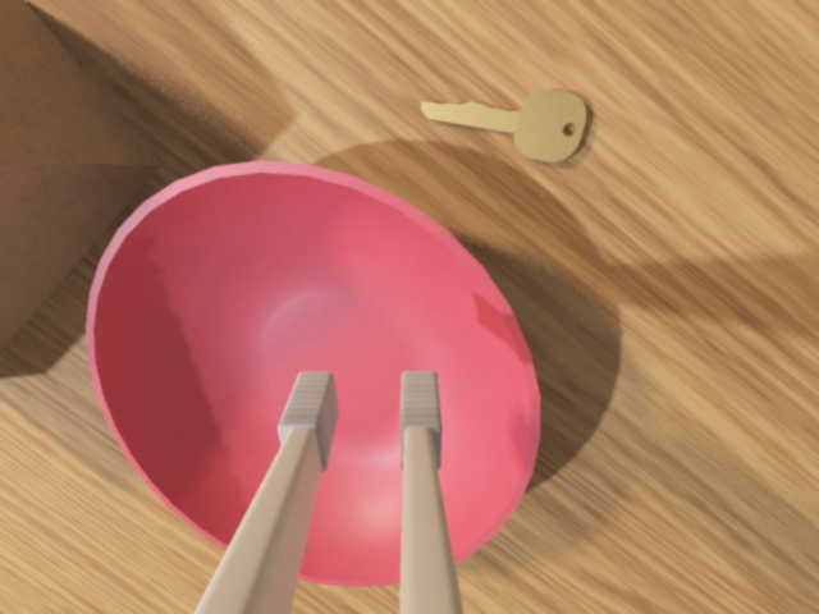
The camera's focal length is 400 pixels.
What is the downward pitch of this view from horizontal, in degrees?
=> 68°
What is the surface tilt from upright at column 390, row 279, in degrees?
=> 62°
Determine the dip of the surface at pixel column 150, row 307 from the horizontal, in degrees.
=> 55°
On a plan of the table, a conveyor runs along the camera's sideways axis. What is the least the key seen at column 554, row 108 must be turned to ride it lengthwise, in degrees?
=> 10°
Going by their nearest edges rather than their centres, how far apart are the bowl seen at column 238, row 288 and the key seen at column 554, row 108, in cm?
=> 3.7 centimetres
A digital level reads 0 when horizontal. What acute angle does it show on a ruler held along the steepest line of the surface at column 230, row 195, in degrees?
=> 60°
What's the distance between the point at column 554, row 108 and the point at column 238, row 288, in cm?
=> 13.3 centimetres
